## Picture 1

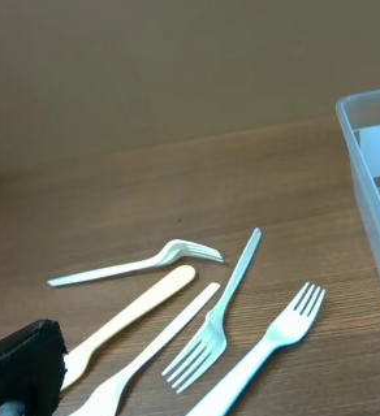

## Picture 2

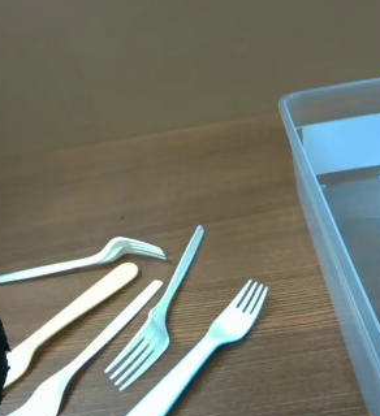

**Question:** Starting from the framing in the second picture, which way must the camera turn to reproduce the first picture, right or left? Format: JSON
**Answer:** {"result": "left"}

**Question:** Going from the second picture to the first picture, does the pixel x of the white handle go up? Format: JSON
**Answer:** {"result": "yes"}

